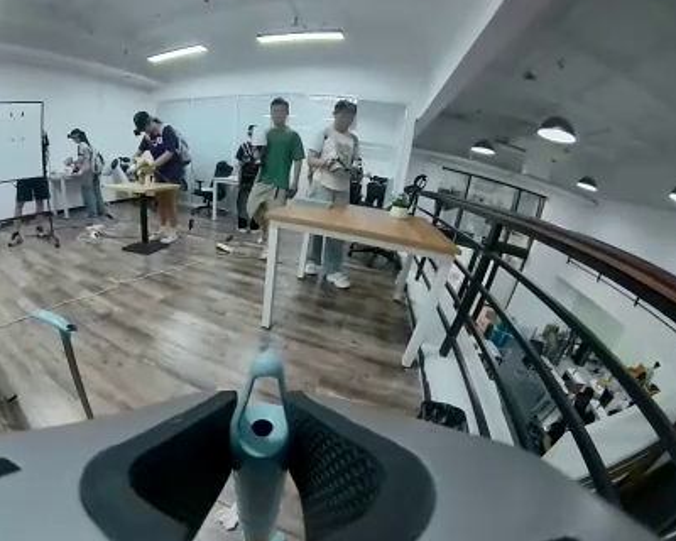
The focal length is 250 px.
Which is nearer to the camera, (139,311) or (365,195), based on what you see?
(139,311)

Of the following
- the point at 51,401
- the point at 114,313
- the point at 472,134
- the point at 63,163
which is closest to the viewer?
the point at 51,401

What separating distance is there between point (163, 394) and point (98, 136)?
5500 mm

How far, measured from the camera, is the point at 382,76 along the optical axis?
12.395ft

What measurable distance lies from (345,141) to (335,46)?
10.379ft

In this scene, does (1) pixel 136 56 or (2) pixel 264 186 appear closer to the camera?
(2) pixel 264 186

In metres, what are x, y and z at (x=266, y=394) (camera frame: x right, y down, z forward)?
(-0.318, 0.599, 1.116)

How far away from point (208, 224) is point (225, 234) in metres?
0.61

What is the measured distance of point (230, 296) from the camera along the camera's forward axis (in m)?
1.84

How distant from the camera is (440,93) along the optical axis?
2675mm

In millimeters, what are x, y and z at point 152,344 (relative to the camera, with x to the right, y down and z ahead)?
(-1023, 436, 1164)

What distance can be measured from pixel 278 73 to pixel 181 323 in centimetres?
472.3

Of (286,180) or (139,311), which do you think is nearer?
(139,311)

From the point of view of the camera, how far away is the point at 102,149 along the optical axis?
3.37 metres

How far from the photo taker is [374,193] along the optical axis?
5280 mm

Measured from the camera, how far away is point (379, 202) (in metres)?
5.36

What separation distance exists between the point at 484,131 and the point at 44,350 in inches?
324.98

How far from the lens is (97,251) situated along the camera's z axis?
78.15 inches

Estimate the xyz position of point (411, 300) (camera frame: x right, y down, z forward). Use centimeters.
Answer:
(65.5, 25.9, 232.0)

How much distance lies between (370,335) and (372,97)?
4.00 meters

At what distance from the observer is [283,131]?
231.2 cm

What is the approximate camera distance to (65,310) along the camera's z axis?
1101 millimetres

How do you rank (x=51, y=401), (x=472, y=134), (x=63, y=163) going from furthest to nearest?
(x=472, y=134), (x=63, y=163), (x=51, y=401)
